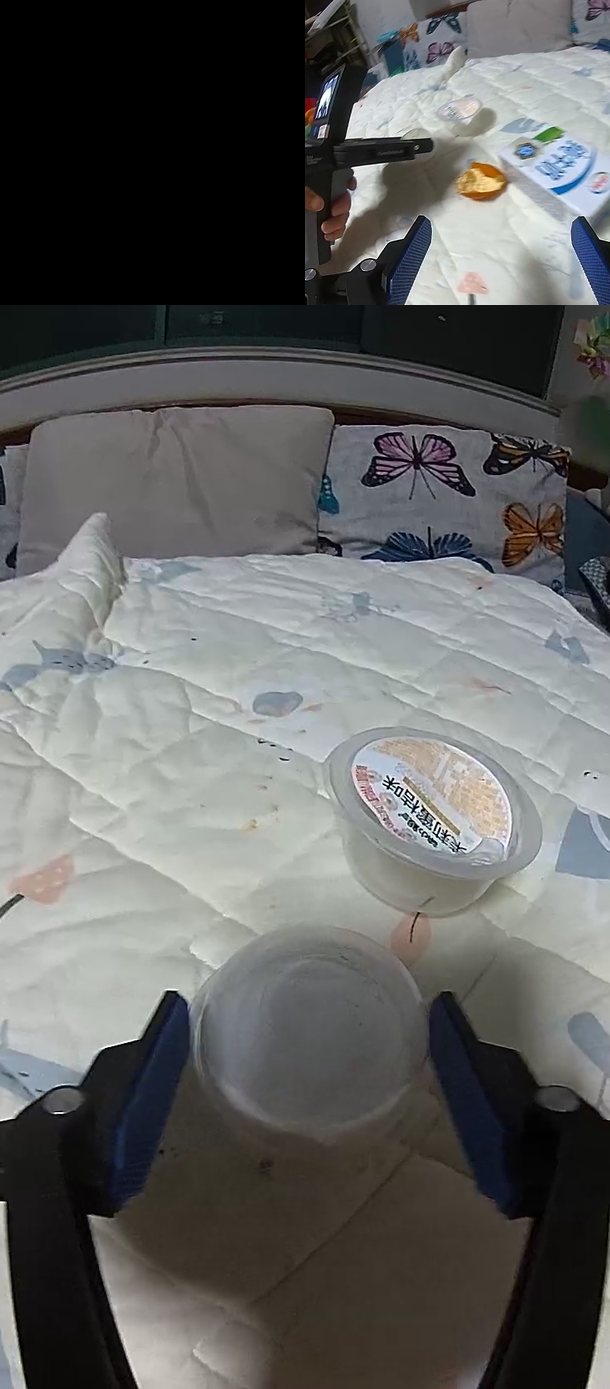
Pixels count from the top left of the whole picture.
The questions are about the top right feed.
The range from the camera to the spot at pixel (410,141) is 9.1 in.
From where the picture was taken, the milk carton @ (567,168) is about 6.6 in away.
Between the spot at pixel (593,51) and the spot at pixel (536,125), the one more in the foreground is the spot at pixel (536,125).
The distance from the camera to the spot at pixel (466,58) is 23.5 in.
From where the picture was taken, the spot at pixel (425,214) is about 9.7 in away.
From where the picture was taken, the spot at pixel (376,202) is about 11.6 in away.
